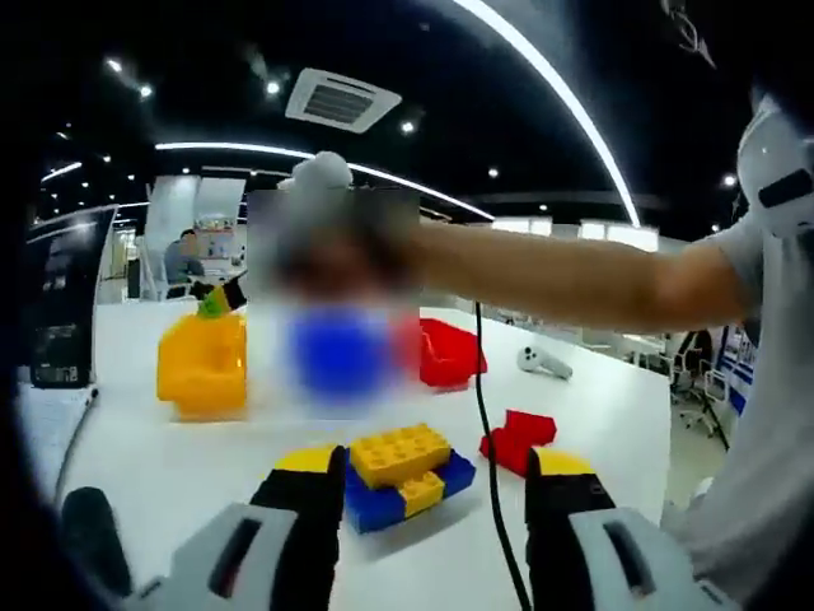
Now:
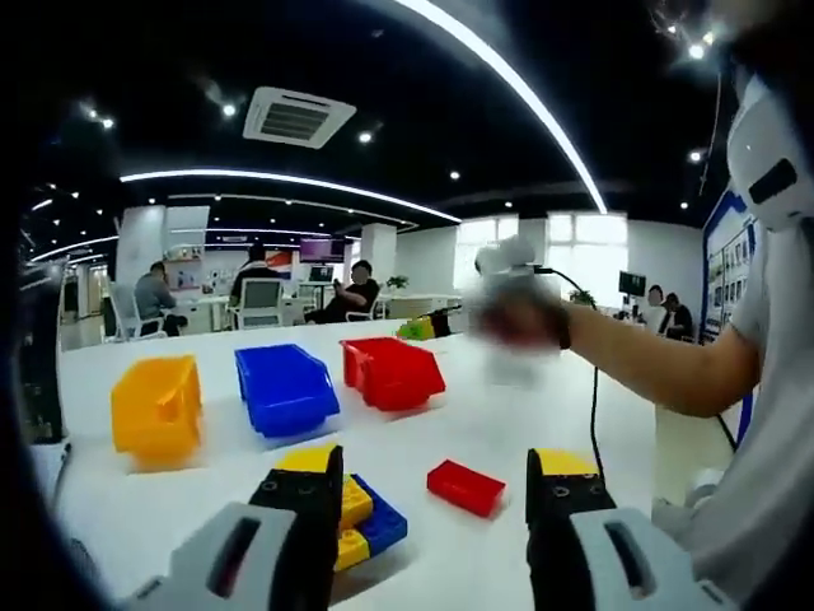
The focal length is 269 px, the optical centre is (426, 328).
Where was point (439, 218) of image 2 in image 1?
[473, 213]
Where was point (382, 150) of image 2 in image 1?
[423, 141]
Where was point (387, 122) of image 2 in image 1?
[430, 114]
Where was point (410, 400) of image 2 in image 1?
[455, 377]
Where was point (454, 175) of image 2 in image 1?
[492, 172]
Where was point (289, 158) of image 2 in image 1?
[329, 140]
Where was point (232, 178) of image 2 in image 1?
[270, 155]
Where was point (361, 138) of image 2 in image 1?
[404, 127]
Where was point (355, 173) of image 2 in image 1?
[394, 161]
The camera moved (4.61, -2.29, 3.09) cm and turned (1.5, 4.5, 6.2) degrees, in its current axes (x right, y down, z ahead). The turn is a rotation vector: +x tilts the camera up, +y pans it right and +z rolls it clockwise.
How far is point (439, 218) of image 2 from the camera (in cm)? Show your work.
Same point in image 1: (473, 213)
Lens distortion: too large to triangulate
Estimated depth ≈ 556.3 cm
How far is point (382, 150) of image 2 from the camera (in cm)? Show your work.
Same point in image 1: (423, 141)
Lens distortion: too large to triangulate
Estimated depth ≈ 291.0 cm
